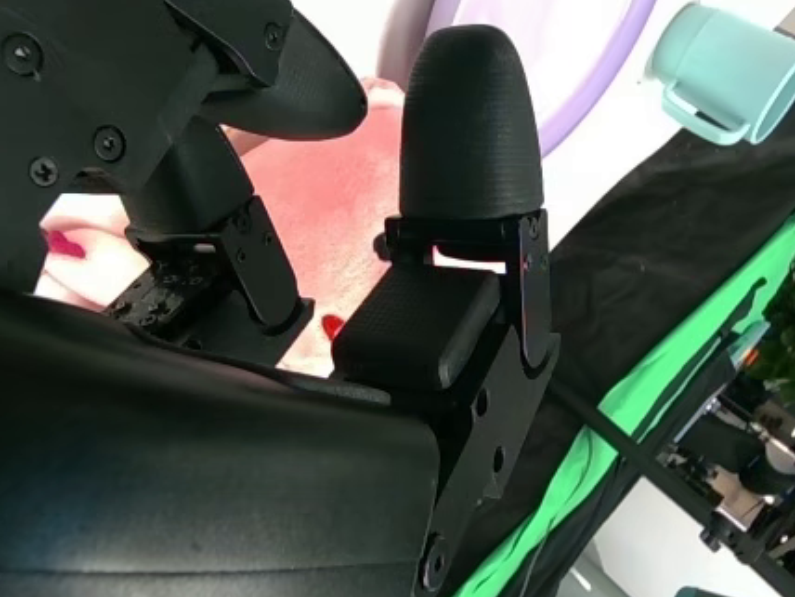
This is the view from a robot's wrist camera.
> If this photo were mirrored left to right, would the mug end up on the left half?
yes
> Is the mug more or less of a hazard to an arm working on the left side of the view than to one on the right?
less
